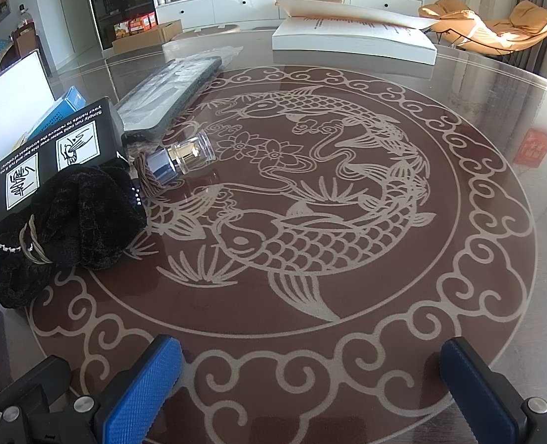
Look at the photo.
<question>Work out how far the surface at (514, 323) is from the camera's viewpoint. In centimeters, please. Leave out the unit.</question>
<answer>10.1</answer>
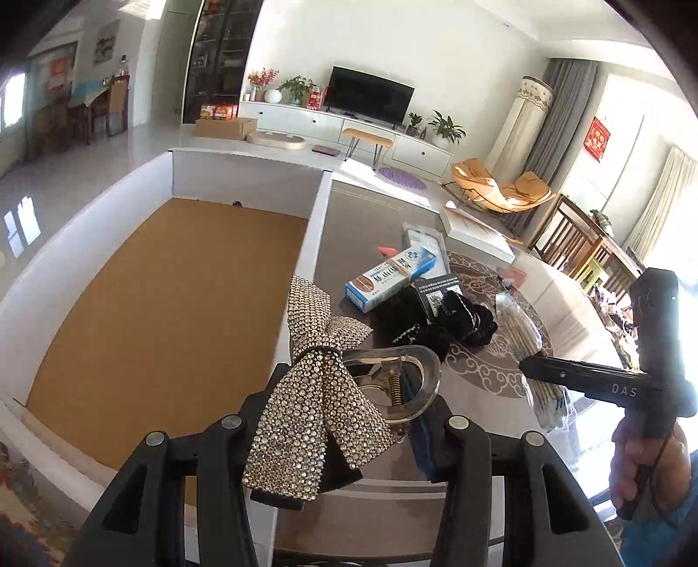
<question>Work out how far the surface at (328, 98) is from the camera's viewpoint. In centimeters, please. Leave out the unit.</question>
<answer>229.4</answer>
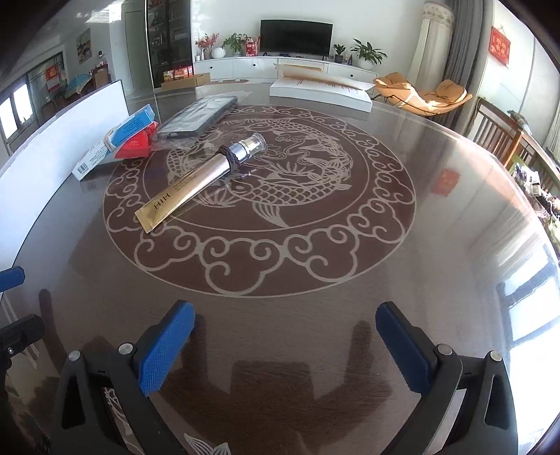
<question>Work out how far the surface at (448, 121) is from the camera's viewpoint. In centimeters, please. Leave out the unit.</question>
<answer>155.6</answer>
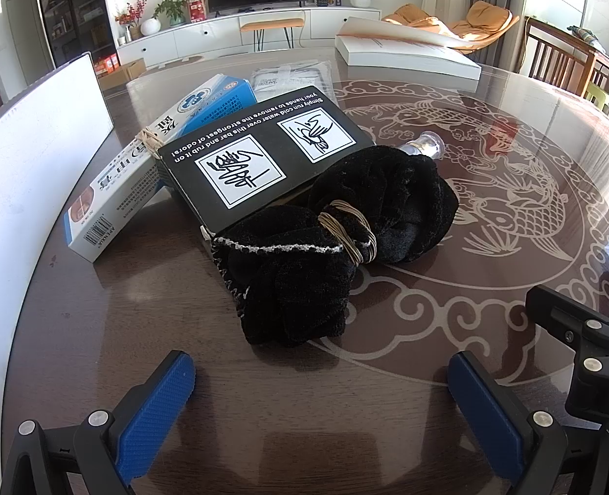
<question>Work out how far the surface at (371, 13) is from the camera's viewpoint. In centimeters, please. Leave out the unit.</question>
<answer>199.7</answer>
